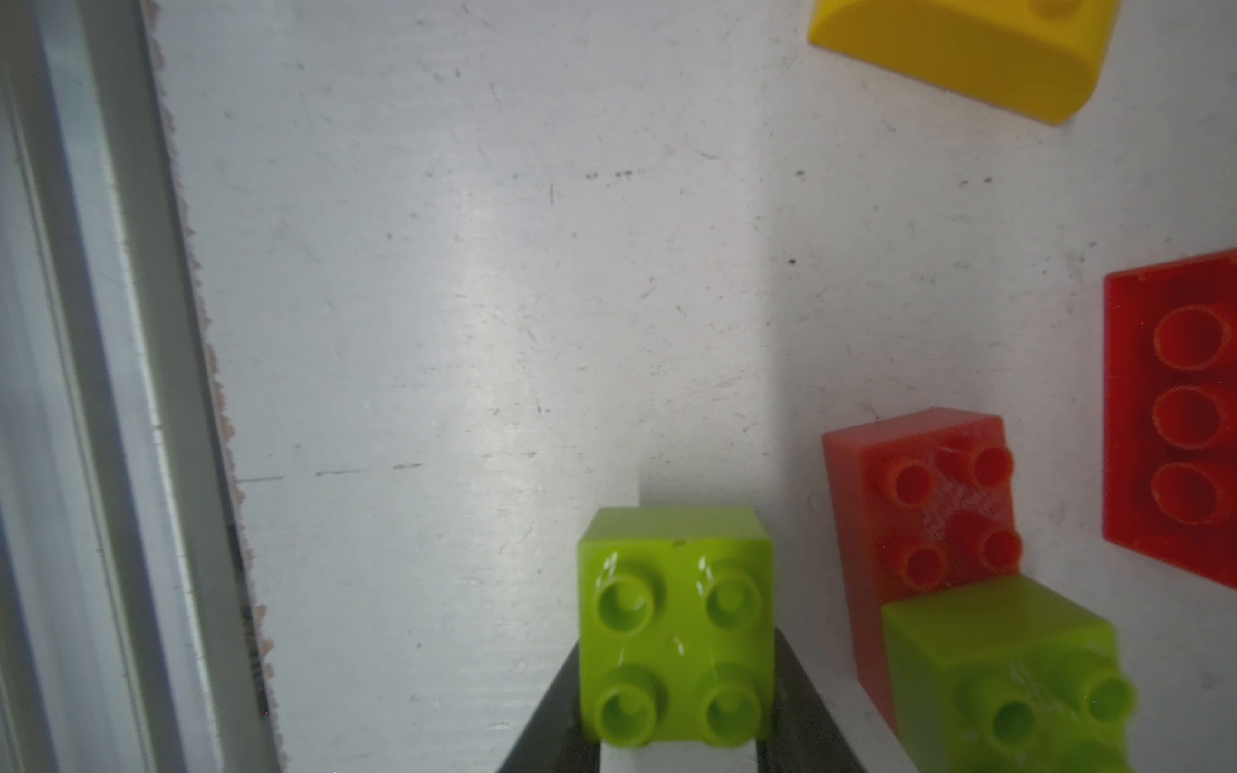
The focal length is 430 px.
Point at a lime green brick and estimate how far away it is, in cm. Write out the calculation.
Pixel: (676, 567)
Endpoints: (580, 626), (773, 626)
Size in pixels = 773 - 580 = 193 px
Real size ≈ 3.1 cm
Distance = focal length · real size / size in pixels = 430 · 3.1 / 193 = 6.9 cm
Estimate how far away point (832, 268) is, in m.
0.103
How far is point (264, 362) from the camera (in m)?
0.102
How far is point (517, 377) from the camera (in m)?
0.103
